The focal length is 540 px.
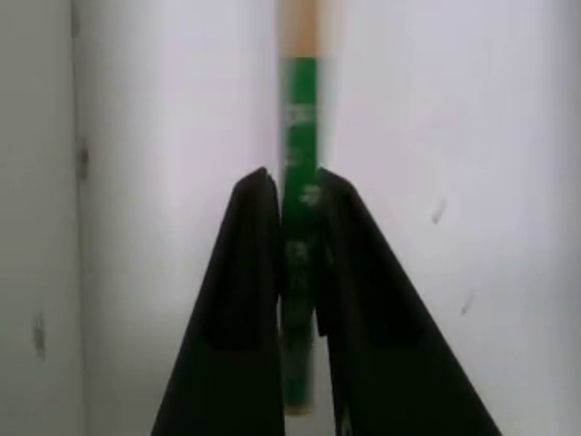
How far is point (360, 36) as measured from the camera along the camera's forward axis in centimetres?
21.0

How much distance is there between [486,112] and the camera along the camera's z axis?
220 mm

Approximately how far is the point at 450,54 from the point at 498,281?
9.3cm

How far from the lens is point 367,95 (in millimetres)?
211

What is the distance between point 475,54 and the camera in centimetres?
21.8

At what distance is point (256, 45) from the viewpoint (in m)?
0.20

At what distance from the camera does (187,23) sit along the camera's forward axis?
0.652 feet

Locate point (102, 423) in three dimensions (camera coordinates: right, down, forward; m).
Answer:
(-0.069, 0.076, 0.195)

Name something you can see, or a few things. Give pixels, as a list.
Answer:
- green band (301, 102)

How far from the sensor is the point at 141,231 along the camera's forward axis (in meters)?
0.20

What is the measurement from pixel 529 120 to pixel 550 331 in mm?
86

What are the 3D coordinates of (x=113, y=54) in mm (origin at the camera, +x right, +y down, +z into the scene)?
(-66, -61, 195)

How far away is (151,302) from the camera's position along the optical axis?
0.652 feet

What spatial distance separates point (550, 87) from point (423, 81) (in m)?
0.05

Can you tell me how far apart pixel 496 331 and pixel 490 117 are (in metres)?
0.09
